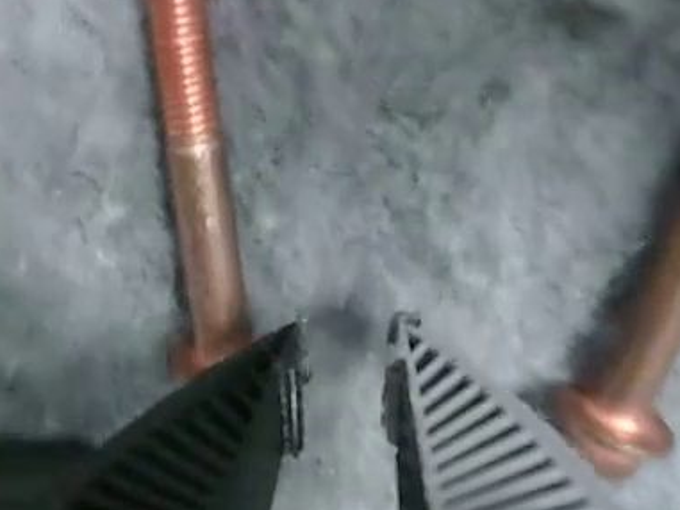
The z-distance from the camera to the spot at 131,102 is 0.131 meters.
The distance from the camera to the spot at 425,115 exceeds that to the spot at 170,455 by 0.027 meters.
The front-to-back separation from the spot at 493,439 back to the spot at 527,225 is 0.033 meters.
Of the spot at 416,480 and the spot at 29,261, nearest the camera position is the spot at 416,480.
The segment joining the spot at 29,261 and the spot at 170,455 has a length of 0.062 meters.
